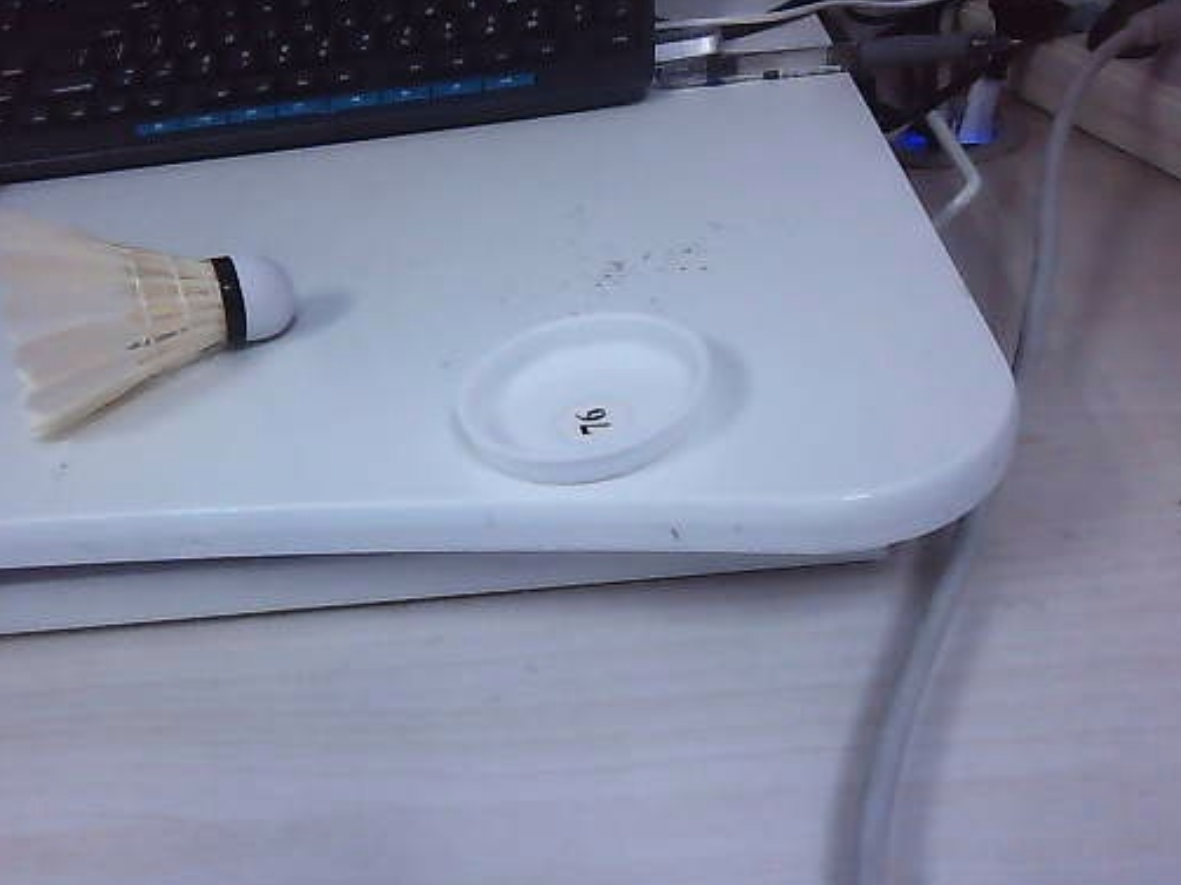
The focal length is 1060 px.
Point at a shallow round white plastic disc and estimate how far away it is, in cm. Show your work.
Location: (588, 393)
Edges: (462, 435), (717, 362)
Span in pixels = sqrt((717 - 462)^2 + (435 - 362)^2) = 265 px
Real span ≈ 7.1 cm
Distance = focal length * real span / span in pixels = 1060 * 7.1 / 265 = 28.4 cm
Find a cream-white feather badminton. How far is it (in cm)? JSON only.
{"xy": [123, 313], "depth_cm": 32.1}
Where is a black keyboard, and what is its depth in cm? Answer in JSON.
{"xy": [217, 52], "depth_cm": 49.4}
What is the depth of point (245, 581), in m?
0.296
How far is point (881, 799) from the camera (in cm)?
24.0
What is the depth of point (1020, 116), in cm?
49.6
